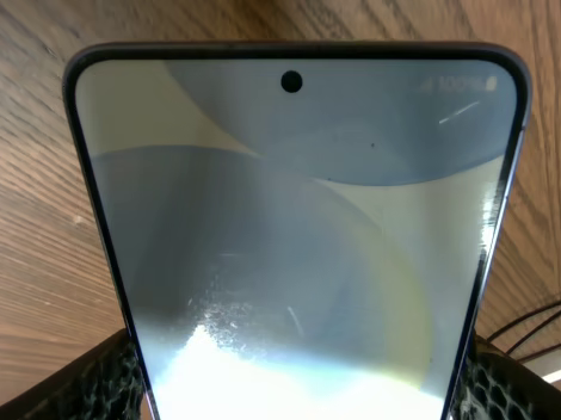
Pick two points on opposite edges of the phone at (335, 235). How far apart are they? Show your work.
Actual size ≈ 7.6 cm
Edge pixels: (102, 235), (495, 235)
Size in the image = 495 - 102 = 393 px
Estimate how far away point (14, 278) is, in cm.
18.6
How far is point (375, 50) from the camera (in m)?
0.060
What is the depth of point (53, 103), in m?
0.129
